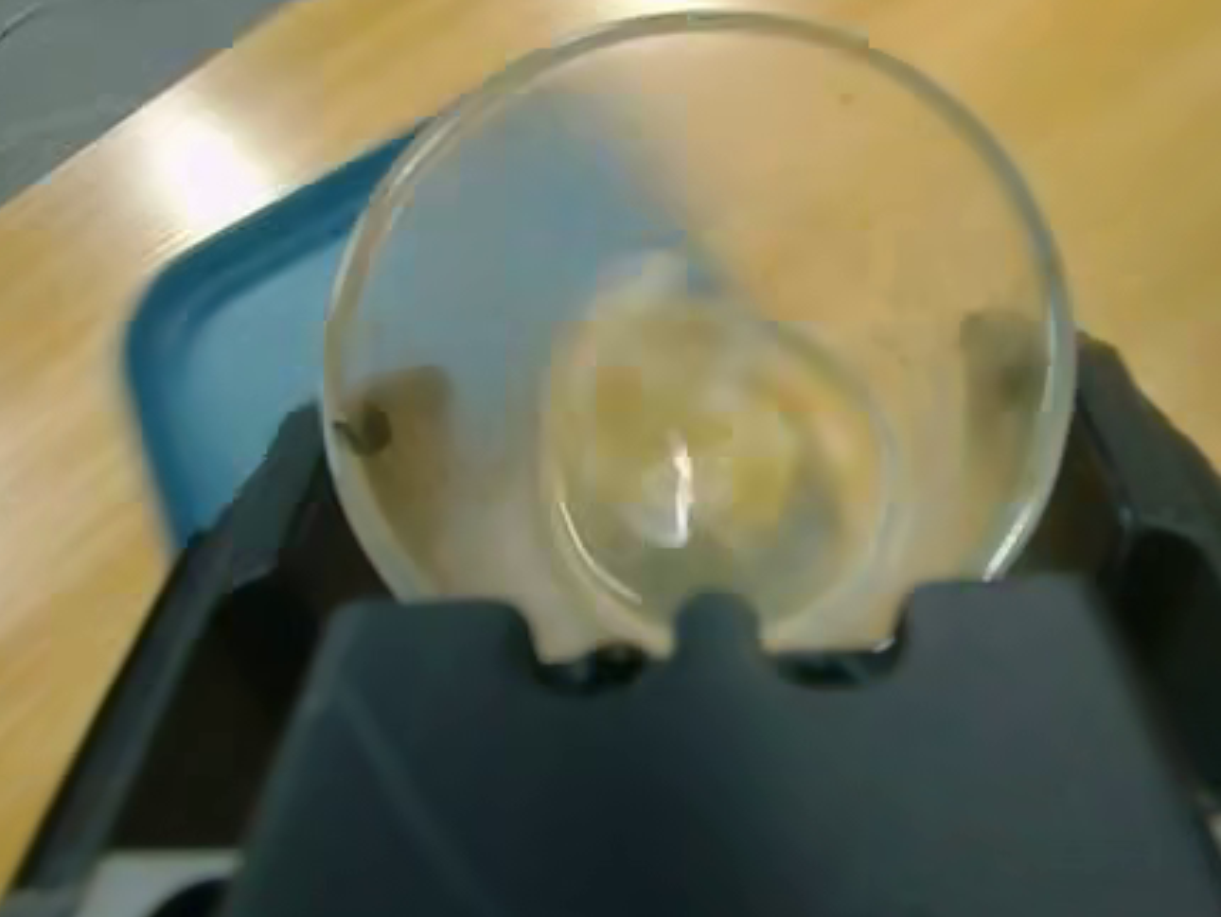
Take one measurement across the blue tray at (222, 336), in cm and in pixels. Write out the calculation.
Real size ~ 12.0 cm
Edges: (145, 446), (403, 136)
Apparent size = sqrt((403 - 145)**2 + (446 - 136)**2) = 403 px
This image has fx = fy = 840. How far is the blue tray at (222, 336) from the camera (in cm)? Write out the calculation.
Distance from the camera = focal length * real size / apparent size = 840 * 12.0 / 403 = 25.0 cm
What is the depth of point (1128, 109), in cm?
23.5
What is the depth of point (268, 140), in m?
0.282
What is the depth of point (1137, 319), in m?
0.217
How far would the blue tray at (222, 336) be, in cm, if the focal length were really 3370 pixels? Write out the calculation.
Distance from the camera = focal length * real size / apparent size = 3370 * 12.0 / 403 = 100.3 cm
